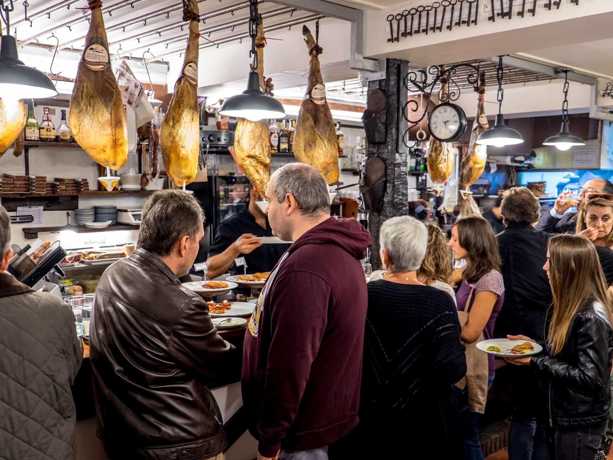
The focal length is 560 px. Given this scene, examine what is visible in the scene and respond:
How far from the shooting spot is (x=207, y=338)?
2120 millimetres

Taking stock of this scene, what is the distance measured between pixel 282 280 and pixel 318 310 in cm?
16

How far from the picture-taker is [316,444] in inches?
81.7

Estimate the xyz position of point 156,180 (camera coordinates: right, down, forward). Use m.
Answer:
(-1.94, -0.64, 7.25)

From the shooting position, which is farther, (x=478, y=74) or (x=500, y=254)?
(x=478, y=74)

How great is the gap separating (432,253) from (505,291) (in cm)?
118

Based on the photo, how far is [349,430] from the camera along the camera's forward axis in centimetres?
221

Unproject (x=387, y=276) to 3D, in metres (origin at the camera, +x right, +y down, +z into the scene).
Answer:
(0.35, 0.20, 2.42)

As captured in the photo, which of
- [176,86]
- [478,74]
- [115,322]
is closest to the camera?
[115,322]

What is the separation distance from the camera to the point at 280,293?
1971 mm

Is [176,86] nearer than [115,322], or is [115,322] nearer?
[115,322]

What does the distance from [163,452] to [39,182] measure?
5.08m

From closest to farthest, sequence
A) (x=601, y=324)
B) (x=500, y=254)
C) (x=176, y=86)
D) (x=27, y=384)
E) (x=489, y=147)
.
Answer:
1. (x=27, y=384)
2. (x=601, y=324)
3. (x=176, y=86)
4. (x=500, y=254)
5. (x=489, y=147)

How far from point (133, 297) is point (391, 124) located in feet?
9.43

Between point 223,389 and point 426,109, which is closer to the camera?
point 223,389

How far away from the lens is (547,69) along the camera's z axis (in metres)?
5.95

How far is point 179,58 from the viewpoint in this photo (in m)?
6.40

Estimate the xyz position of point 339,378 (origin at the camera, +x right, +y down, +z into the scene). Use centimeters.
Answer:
(12, 55, 209)

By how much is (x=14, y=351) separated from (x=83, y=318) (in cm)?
108

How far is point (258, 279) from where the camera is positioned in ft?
11.9

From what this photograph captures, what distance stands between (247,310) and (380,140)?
1.95 m

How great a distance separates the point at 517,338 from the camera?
3.31 m

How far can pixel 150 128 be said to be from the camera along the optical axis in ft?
12.2
